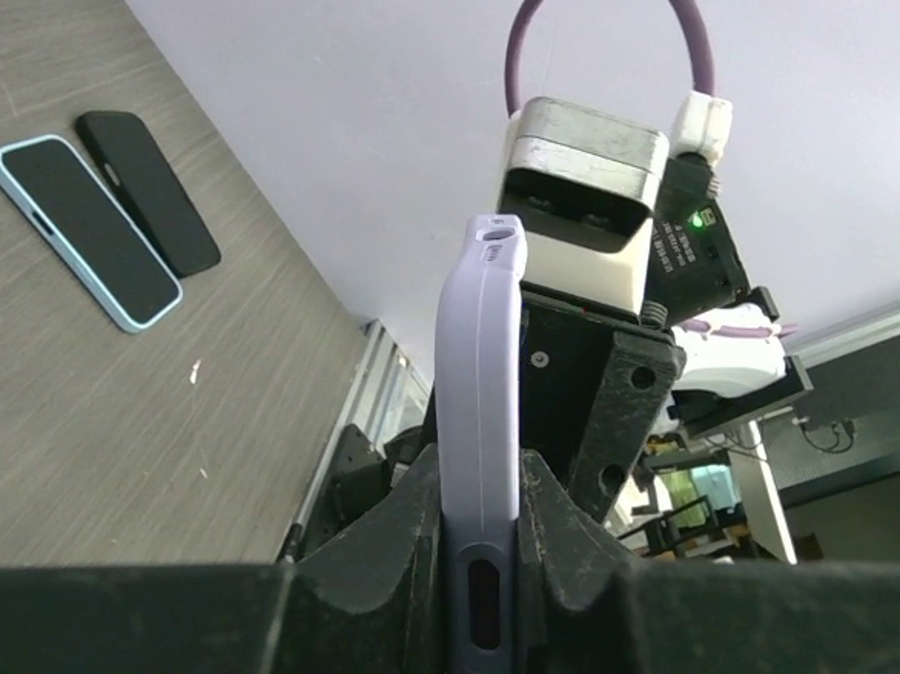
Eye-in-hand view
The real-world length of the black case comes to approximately 15.3 centimeters.
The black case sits 56.0 centimeters from the camera.
